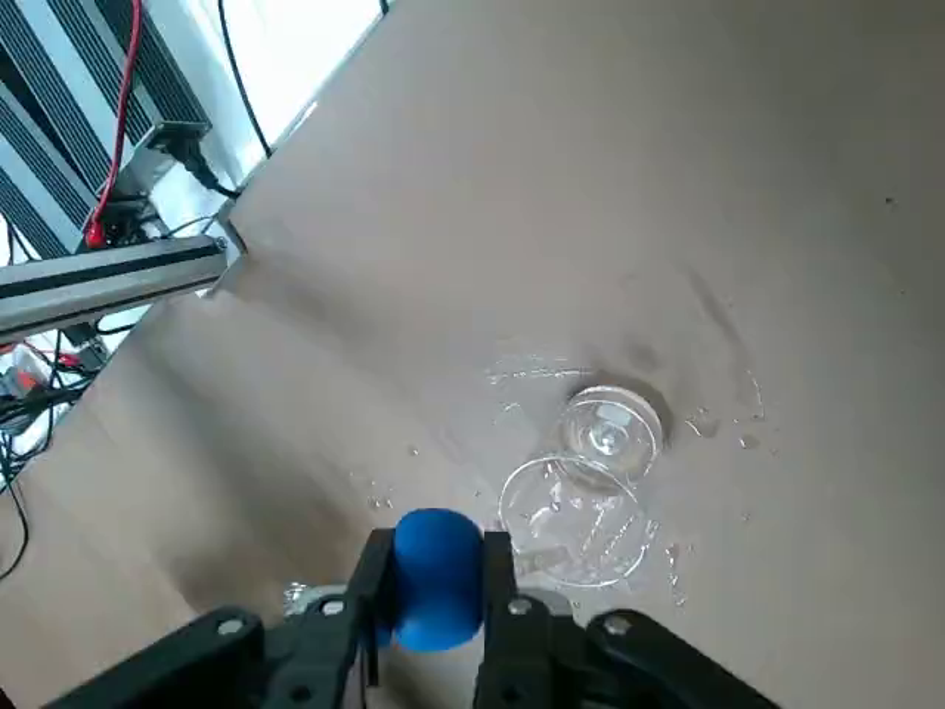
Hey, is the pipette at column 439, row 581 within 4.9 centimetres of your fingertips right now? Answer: Yes
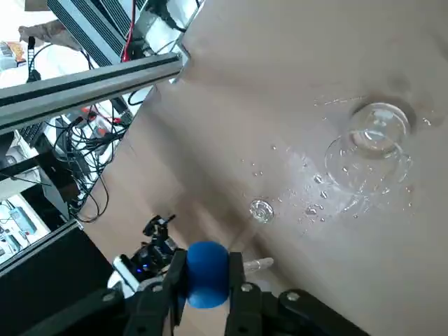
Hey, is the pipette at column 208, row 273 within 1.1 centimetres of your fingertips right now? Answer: No
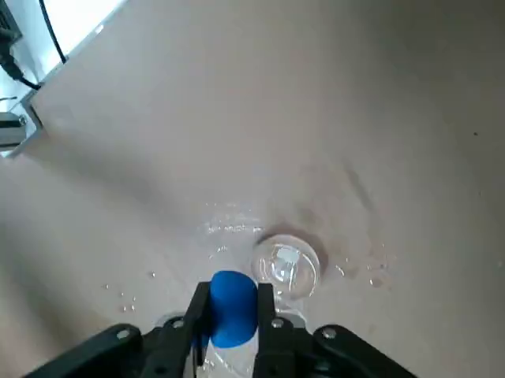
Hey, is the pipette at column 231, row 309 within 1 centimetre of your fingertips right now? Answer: No
